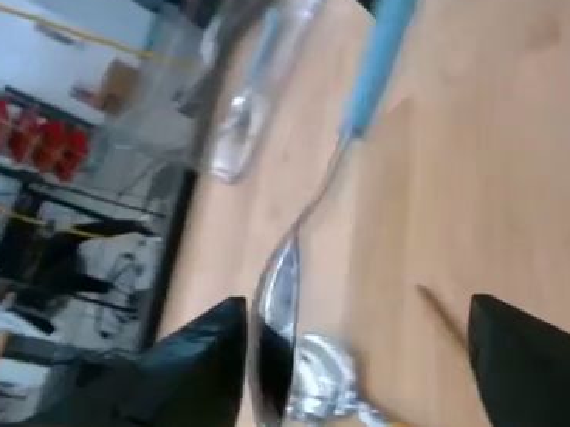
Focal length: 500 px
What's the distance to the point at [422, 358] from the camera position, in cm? roughly 23.0 cm
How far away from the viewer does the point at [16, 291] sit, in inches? roughly 116.1 in
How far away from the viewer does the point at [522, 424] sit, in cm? roughly 8.0 cm
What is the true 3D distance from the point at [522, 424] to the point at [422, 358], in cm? roughly 15.6 cm
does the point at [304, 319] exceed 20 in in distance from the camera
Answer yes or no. no
